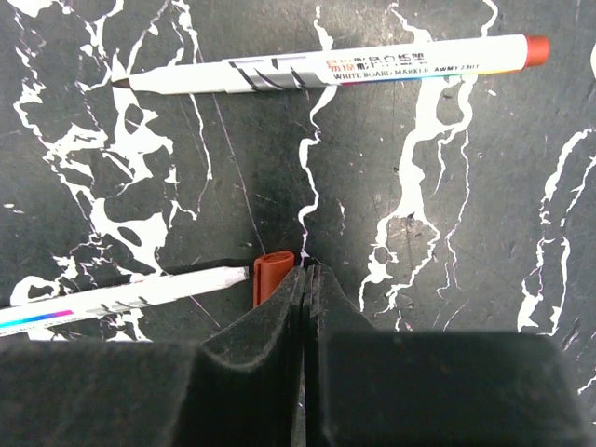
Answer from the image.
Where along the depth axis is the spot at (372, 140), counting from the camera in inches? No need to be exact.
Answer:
5 inches.
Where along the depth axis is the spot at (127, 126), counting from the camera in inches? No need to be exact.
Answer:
6 inches.
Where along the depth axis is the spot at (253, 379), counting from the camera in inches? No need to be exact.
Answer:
2 inches.
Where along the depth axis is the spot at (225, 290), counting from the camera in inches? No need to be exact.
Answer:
6 inches.
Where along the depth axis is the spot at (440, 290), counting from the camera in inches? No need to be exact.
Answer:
6 inches.
